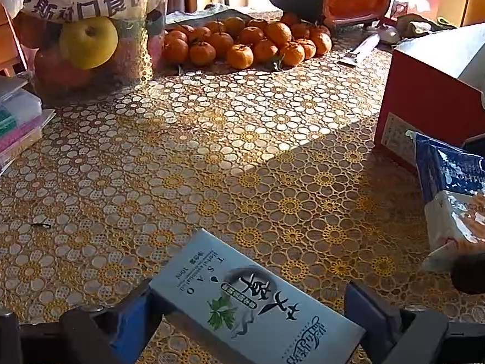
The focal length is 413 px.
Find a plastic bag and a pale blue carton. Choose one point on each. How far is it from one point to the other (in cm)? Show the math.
Plastic bag: pixel (93, 3), depth ~ 36.8 cm
Pale blue carton: pixel (253, 311), depth ~ 12.1 cm
Gap across the image ~ 27.8 cm
Depth gap = 36.8 - 12.1 = 24.7 cm
Distance = sqrt(gap across the image**2 + depth gap**2) = sqrt(27.8**2 + 24.7**2) = 37.2 cm
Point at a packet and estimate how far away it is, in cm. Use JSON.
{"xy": [464, 196], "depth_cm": 16.0}
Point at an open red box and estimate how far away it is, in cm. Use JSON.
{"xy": [451, 86], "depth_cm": 30.4}
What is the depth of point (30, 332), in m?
0.083
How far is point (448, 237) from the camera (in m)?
0.144
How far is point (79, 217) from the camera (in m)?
0.317
